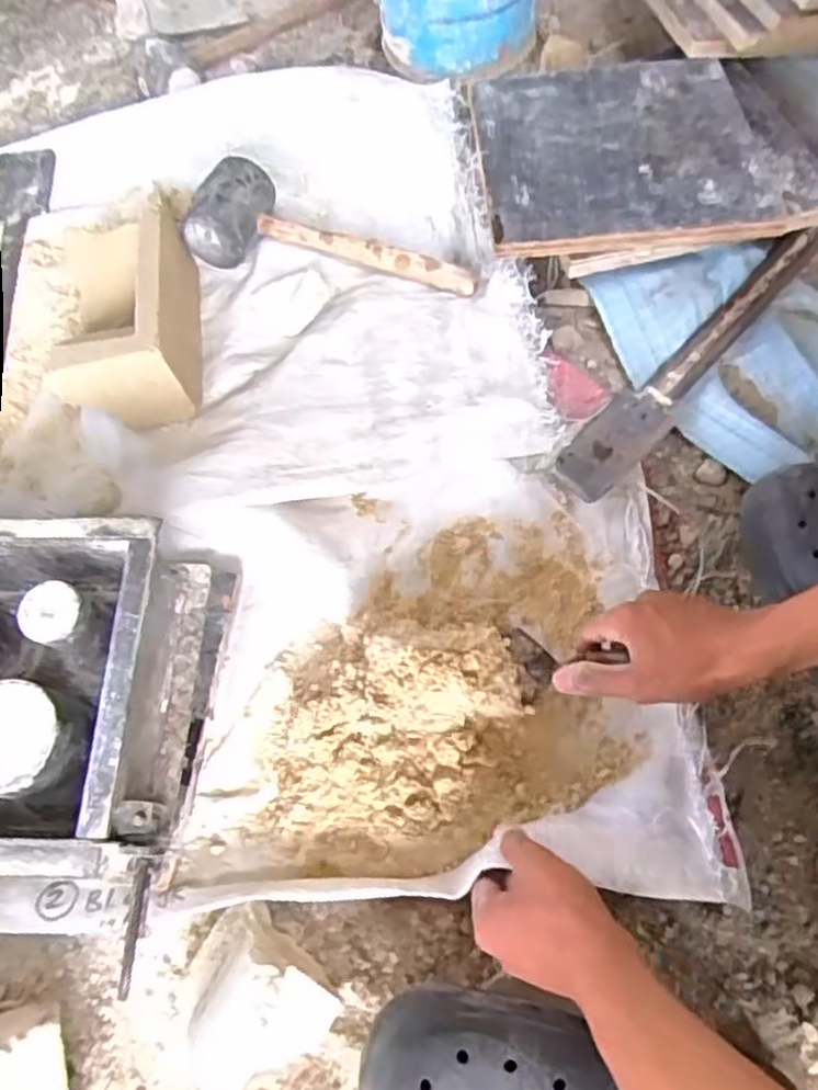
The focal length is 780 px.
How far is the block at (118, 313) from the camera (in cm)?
71.5
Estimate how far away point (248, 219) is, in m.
0.723
